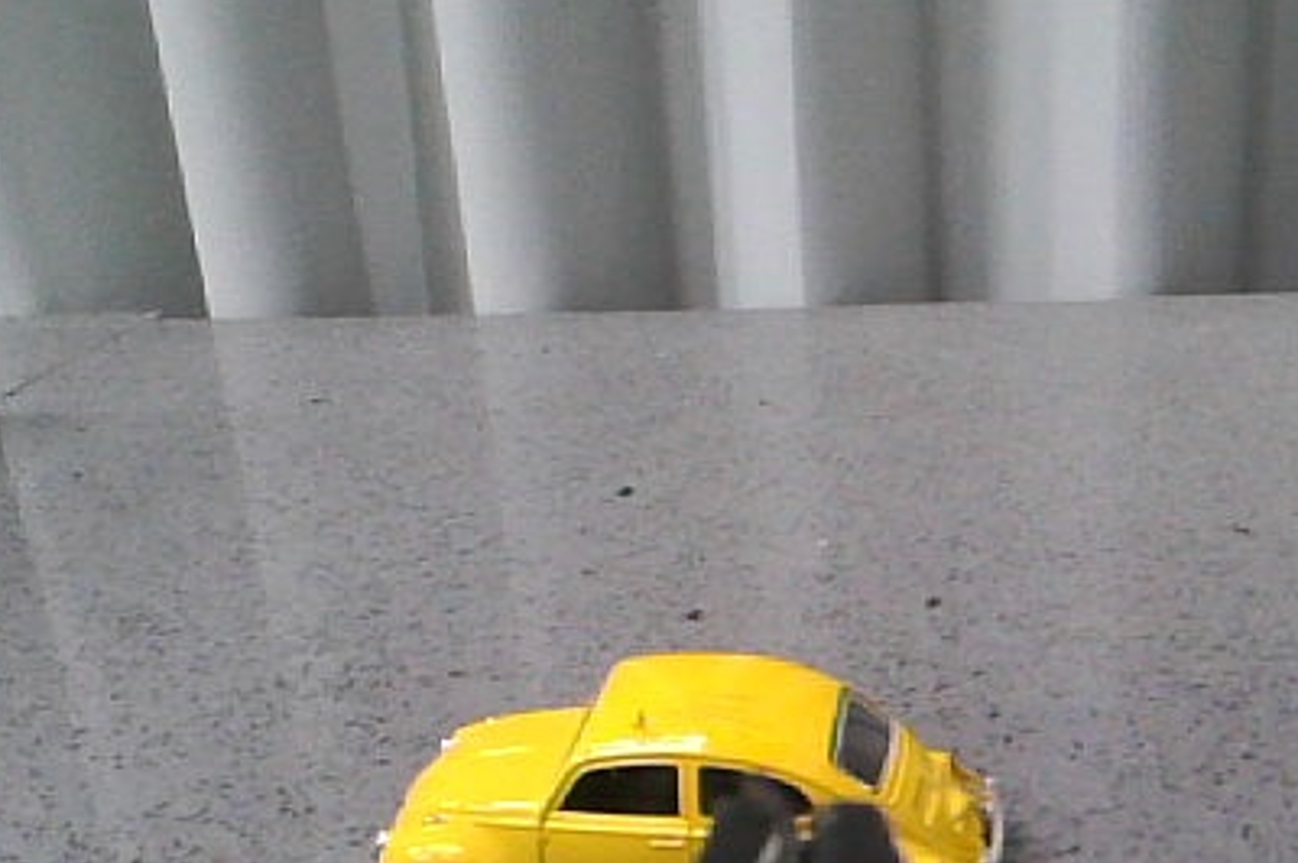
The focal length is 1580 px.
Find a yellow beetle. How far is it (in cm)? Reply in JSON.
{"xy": [543, 815], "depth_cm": 27.2}
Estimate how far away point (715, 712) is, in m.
0.273
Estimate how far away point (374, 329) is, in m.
0.680
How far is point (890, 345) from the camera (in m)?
0.616
